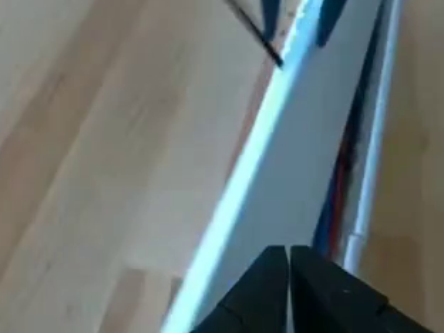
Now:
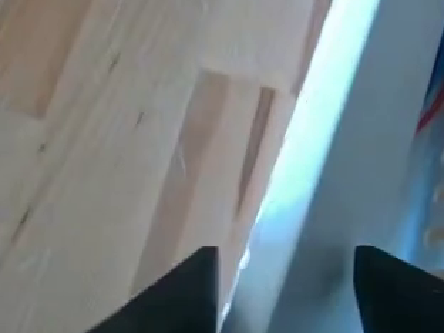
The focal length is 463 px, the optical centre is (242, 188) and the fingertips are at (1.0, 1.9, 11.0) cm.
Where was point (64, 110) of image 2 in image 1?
[3, 307]
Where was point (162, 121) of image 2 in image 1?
[86, 315]
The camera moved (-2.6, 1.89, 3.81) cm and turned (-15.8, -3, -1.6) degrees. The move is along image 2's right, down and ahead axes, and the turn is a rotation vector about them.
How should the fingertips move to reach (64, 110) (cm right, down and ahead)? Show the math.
Match in image 1: (3, 307)
Lens distortion: small
Without the rotation = (3, 307) rotated by (15.8, 3, 1.6) degrees = (38, 170)
Shift in y = 170 - 110 = 60 px
Pixels from centre = 170 - 188 = -18 px
Depth = (focal length * move down - pixels from centre * move ahead) / shift = (463 * 1.89 - (-18) * 3.81) / 60 = (875.07 - (-68.58)) / 60 = 943.65 / 60 = 15.7 cm
Right of the camera = (x - centre x) * depth / focal length = (64 - 242) * 15.7 / 463 = -6.0 cm
Down from the camera = (y - centre y) * depth / focal length = (110 - 188) * 15.7 / 463 = -2.6 cm
From the fingertips = (right, down, depth) - fingertips = (-6.0, -2.6, 15.7) - (1.0, 1.9, 11.0) = (-7.0, -4.5, 4.7) cm
Between the fingers? no
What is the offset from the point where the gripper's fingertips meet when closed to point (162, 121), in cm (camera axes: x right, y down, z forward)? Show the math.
Match in image 1: (86, 315)
Lens distortion: small
Without the rotation = (86, 315) rotated by (15.8, 3, 1.6) degrees = (116, 180)
Shift in y = 180 - 121 = 59 px
Pixels from centre = 180 - 188 = -8 px
Depth = (focal length * move down - pixels from centre * move ahead) / shift = (463 * 1.89 - (-8) * 3.81) / 59 = (875.07 - (-30.48)) / 59 = 905.55 / 59 = 15.3 cm
Right of the camera = (x - centre x) * depth / focal length = (162 - 242) * 15.3 / 463 = -2.6 cm
Down from the camera = (y - centre y) * depth / focal length = (121 - 188) * 15.3 / 463 = -2.2 cm
From the fingertips = (right, down, depth) - fingertips = (-2.6, -2.2, 15.3) - (1.0, 1.9, 11.0) = (-3.6, -4.1, 4.3) cm
Between the fingers? no
